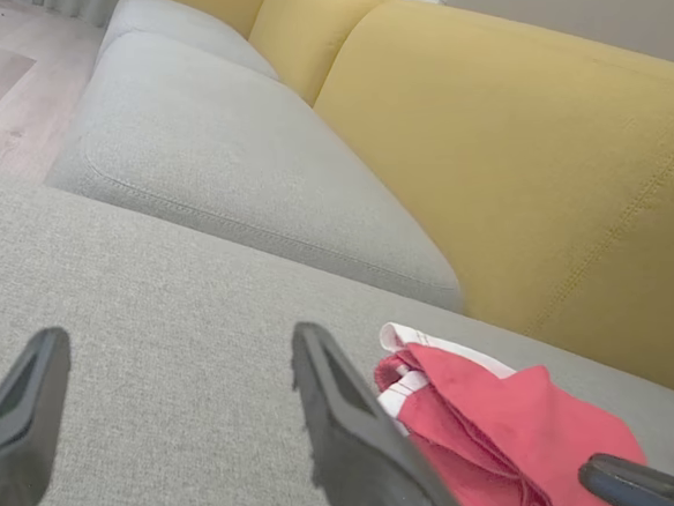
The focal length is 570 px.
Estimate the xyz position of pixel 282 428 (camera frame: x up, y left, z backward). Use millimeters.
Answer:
(-90, 27, -289)

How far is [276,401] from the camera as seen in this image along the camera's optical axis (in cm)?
30.5

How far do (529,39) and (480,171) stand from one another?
0.24 metres

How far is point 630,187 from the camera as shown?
29.37 inches

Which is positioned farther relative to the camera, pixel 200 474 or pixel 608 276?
pixel 608 276

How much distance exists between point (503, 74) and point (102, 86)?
0.64 m

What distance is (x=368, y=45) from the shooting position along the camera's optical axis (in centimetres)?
150.0

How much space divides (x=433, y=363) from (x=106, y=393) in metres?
0.16

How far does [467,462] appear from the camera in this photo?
25.8 cm

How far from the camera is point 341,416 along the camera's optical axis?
0.08 metres

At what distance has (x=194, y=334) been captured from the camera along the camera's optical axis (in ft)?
1.06

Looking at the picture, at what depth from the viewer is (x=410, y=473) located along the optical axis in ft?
0.25

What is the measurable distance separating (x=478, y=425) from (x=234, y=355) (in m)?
0.13

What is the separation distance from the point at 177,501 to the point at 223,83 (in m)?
1.06

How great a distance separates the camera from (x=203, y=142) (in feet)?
2.43

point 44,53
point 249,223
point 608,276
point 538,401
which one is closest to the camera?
point 538,401

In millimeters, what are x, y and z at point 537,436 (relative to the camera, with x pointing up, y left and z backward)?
(-81, -86, -275)

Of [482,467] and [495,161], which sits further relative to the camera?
[495,161]

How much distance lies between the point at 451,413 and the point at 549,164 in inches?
25.02

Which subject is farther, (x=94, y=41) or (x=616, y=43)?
(x=94, y=41)

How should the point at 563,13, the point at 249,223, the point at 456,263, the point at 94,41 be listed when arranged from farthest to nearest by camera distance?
the point at 94,41 > the point at 563,13 > the point at 456,263 > the point at 249,223

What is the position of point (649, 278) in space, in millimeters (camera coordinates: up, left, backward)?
(-33, -355, -771)

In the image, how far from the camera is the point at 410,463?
0.08 meters
